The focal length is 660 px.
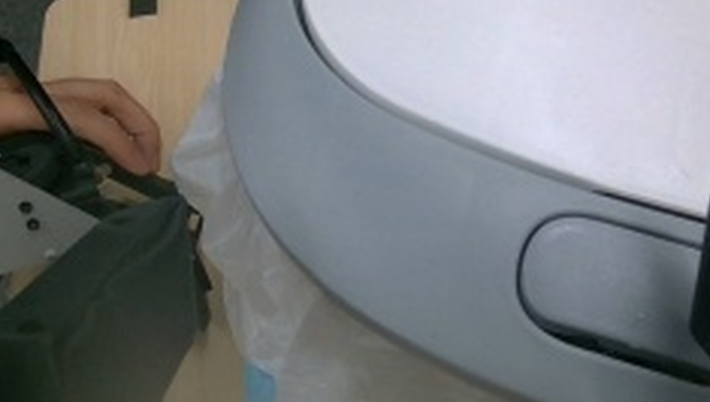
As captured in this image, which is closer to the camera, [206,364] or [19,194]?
[19,194]

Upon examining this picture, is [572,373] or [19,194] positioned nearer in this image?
[572,373]

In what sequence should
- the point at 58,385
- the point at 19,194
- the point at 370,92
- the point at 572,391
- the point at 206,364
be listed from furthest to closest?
1. the point at 206,364
2. the point at 19,194
3. the point at 370,92
4. the point at 572,391
5. the point at 58,385

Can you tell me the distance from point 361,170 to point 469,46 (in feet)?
0.111

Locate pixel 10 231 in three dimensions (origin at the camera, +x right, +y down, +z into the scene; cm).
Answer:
(-13.5, 1.2, 26.3)

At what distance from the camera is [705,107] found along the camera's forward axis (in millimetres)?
118

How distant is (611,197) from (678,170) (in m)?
0.013

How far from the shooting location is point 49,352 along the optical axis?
6.6 centimetres

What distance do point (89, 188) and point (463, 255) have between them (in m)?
0.221

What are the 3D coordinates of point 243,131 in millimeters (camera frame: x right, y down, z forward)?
(-21, -13, 127)

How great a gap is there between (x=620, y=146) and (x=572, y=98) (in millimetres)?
13

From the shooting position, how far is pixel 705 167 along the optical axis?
11.2 cm

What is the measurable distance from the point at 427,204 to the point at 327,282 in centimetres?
2.2

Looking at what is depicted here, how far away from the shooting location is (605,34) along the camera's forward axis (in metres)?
0.126

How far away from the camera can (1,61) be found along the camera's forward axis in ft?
1.046

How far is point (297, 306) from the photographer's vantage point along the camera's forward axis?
5.32 inches

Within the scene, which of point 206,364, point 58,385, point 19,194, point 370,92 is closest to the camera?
point 58,385

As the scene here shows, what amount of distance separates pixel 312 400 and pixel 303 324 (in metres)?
0.017

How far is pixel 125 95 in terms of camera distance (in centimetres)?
33.4

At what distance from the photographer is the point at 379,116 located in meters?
0.119

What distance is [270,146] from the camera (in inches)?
4.83

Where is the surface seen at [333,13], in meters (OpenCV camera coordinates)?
(-0.004, -0.038, 0.133)

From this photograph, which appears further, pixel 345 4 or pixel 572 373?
pixel 345 4
